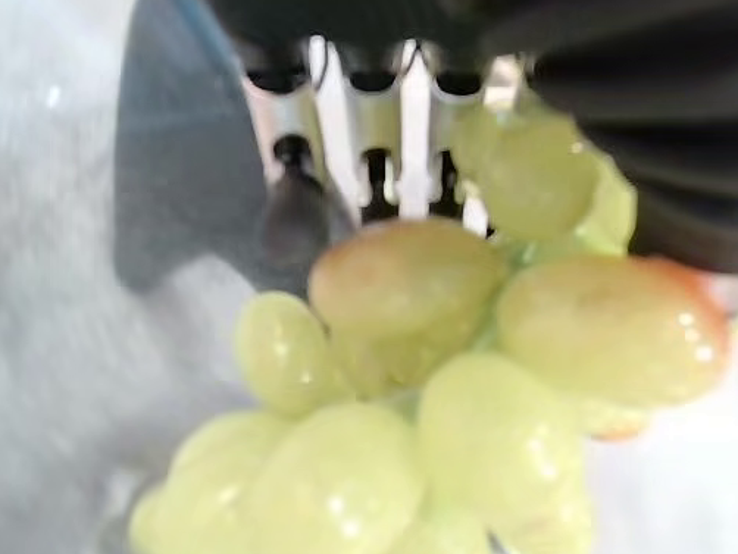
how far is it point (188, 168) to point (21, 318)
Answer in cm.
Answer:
around 9.6 cm
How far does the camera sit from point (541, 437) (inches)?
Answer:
around 2.6 in
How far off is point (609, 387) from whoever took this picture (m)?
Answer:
around 0.068 m
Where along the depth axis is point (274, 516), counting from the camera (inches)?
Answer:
around 2.8 in
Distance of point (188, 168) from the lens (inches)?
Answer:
around 9.1 in
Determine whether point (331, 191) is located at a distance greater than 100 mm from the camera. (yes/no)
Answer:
yes
